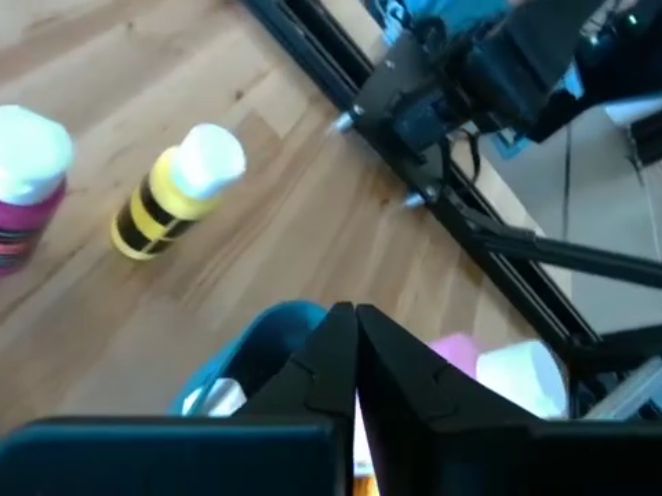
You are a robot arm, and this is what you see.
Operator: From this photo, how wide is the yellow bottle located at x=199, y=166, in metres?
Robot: 0.031 m
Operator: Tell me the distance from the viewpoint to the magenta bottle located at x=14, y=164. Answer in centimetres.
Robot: 14.1 cm
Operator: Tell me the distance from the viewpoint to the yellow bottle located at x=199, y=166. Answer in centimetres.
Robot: 18.8 cm
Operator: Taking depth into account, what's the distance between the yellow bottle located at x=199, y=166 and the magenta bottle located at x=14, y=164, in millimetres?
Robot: 67 mm
